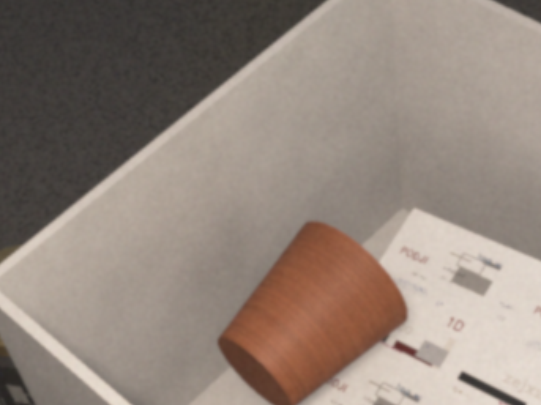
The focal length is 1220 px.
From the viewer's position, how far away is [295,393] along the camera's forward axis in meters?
0.646

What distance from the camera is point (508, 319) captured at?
0.686m

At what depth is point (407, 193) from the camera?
0.837 m

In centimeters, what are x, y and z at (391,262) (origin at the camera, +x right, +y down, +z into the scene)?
(7.2, 3.6, 73.0)

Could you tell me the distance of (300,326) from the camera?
64.2cm

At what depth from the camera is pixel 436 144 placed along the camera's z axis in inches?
30.49

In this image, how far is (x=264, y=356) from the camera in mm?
638

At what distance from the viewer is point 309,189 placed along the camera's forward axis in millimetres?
751

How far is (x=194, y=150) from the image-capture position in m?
0.643

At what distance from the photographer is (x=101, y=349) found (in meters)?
0.670
